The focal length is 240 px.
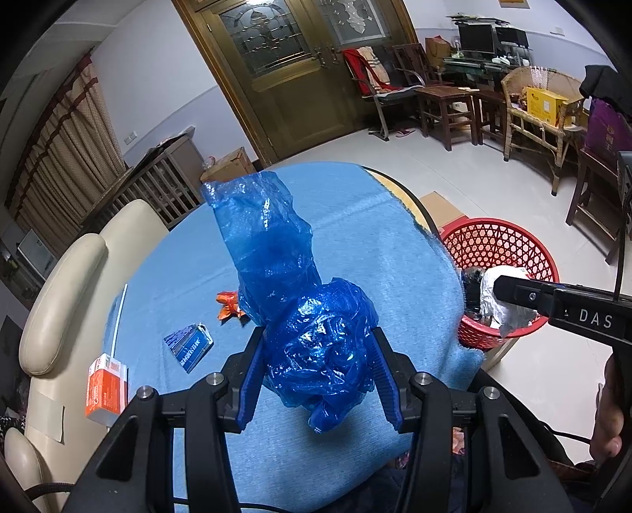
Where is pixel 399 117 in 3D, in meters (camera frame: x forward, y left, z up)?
(2.285, -0.977, 1.765)

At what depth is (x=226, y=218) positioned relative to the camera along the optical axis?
9.6 centimetres

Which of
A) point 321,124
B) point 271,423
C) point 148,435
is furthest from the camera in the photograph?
point 321,124

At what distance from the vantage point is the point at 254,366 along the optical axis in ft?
0.281

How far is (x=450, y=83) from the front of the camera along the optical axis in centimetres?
161.9

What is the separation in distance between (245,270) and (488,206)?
151.2 cm

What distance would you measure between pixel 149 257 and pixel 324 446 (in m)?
0.807

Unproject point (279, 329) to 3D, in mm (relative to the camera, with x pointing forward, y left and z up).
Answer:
(104, 15, -26)

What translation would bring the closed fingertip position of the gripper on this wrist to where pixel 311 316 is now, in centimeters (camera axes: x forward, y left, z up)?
(-2.7, 0.1, 1.5)

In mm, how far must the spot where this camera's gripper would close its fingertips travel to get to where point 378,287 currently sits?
203

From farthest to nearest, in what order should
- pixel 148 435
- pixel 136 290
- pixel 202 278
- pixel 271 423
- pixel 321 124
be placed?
pixel 321 124 → pixel 136 290 → pixel 202 278 → pixel 271 423 → pixel 148 435

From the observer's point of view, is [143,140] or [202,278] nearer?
[202,278]

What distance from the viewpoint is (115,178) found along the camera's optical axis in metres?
2.044

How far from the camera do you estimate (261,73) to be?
183.9 centimetres

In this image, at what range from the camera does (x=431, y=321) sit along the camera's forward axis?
0.842ft

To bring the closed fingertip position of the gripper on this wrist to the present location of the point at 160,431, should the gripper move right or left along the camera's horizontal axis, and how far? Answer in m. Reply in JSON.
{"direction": "left", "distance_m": 0.047}

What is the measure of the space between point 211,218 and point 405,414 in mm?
733

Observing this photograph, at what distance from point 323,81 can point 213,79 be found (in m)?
1.158

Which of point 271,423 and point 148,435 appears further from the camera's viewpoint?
point 271,423

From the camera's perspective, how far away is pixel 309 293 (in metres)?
0.109

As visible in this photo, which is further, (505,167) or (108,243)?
(505,167)

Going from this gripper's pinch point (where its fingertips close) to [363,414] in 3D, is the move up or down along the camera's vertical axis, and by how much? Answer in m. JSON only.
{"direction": "down", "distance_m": 0.116}

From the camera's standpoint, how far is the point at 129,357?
0.413m

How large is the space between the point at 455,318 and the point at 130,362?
0.620 m

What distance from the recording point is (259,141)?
2.358 m

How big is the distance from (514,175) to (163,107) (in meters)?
3.254

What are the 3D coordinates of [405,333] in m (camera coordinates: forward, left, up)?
(0.260, -0.105, -0.074)
